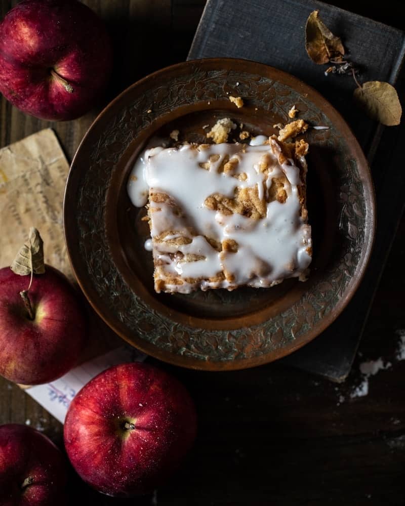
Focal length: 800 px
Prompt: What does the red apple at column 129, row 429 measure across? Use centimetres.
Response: Around 7.7 cm

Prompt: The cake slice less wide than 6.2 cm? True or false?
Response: False

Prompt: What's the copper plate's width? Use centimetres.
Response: Around 19.6 cm

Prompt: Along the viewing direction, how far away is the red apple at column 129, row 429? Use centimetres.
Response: Around 49.7 cm

